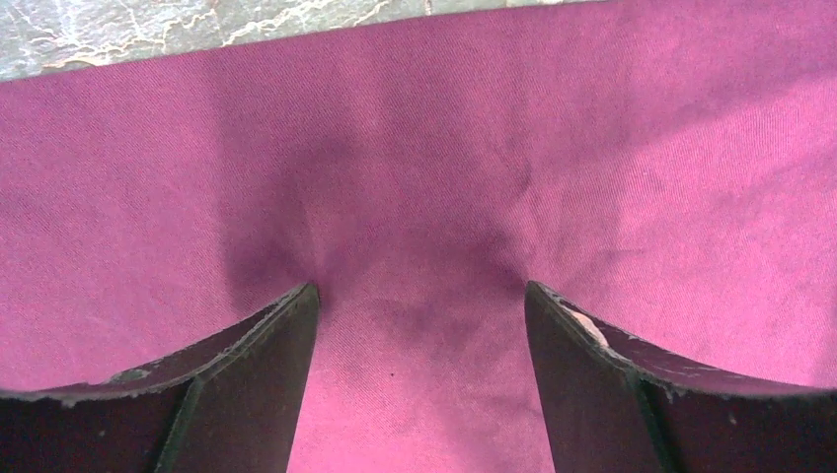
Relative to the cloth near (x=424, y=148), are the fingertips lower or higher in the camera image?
lower
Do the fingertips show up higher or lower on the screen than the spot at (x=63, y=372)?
higher
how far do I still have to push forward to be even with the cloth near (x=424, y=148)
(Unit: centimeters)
3.0
